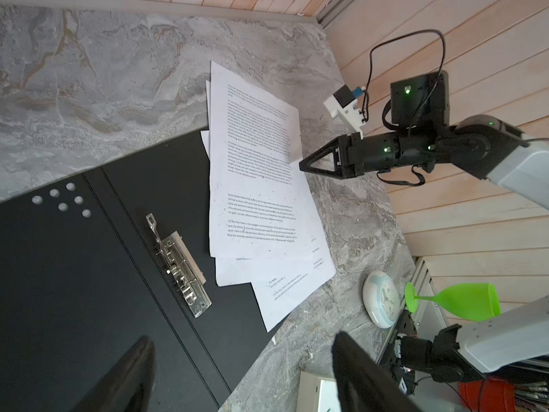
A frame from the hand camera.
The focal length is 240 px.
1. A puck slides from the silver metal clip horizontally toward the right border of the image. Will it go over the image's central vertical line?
yes
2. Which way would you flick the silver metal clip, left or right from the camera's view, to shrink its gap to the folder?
left
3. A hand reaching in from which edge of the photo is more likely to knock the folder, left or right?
left
